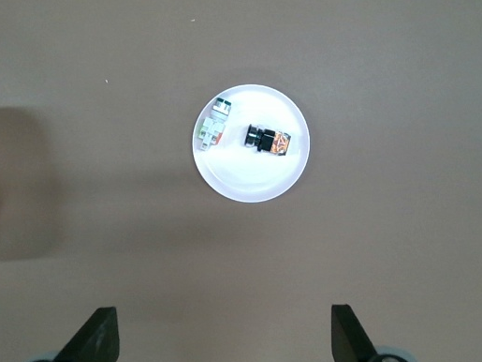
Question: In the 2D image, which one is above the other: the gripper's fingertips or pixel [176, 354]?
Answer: the gripper's fingertips

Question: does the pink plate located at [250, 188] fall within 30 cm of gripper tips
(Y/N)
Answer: N

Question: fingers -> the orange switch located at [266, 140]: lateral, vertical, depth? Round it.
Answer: right: 4 cm, up: 8 cm, forward: 41 cm

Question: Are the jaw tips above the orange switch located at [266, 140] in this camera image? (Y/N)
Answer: N

